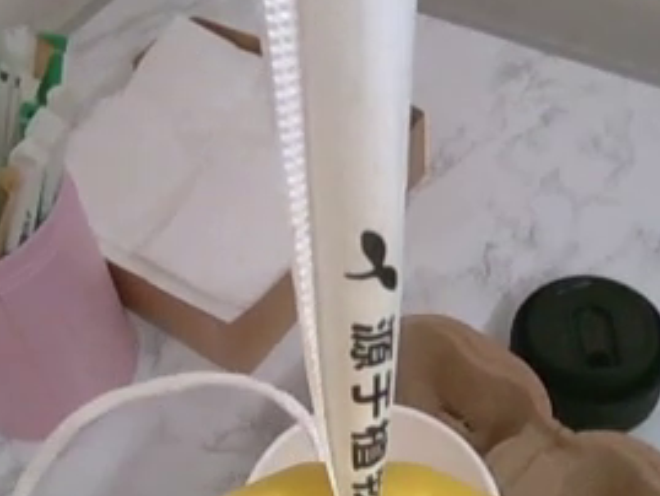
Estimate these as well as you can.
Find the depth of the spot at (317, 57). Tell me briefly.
Seen from the camera, the spot at (317, 57) lies at a depth of 6.4 centimeters.
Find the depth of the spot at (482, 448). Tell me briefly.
Seen from the camera, the spot at (482, 448) lies at a depth of 49.3 centimeters.
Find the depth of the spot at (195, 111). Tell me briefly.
Seen from the camera, the spot at (195, 111) lies at a depth of 66.8 centimeters.
